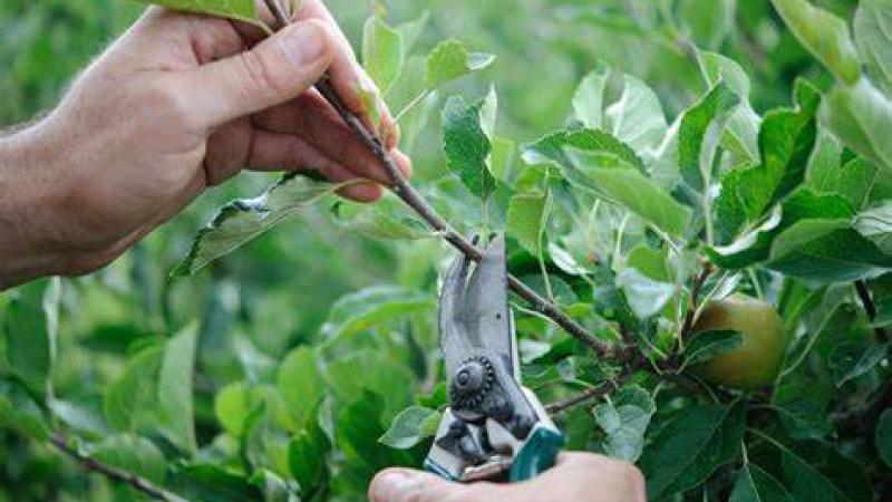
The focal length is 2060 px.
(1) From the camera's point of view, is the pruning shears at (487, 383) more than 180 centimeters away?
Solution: no
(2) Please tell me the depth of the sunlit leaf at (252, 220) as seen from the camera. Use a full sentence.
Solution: The sunlit leaf at (252, 220) appears at a camera distance of 97.9 centimeters.
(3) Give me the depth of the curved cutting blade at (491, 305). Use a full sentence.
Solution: The distance from the camera to the curved cutting blade at (491, 305) is 95.6 centimeters.
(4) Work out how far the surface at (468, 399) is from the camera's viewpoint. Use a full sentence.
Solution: Relative to the camera, the surface at (468, 399) sits at a depth of 93.9 centimeters.
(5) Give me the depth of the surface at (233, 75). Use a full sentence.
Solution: The surface at (233, 75) appears at a camera distance of 97.6 centimeters.
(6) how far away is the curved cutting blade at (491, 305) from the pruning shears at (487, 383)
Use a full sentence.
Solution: The direct distance between the pruning shears at (487, 383) and the curved cutting blade at (491, 305) works out to 3.9 centimeters.
